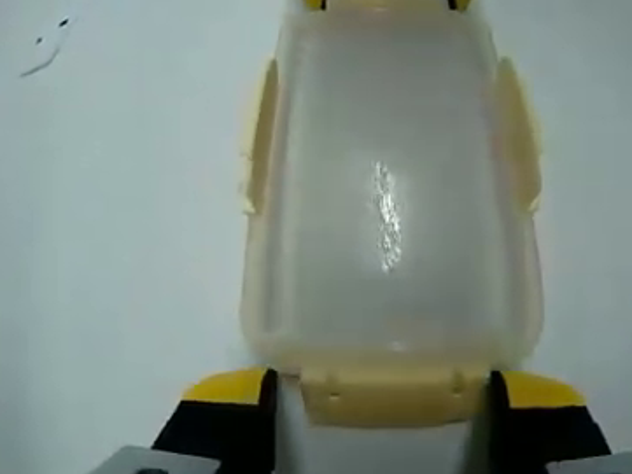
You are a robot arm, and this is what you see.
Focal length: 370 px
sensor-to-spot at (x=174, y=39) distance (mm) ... 200
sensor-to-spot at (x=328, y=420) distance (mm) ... 121
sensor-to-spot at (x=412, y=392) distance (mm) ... 111
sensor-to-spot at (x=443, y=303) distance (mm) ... 126
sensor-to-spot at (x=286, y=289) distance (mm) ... 138
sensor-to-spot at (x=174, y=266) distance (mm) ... 152
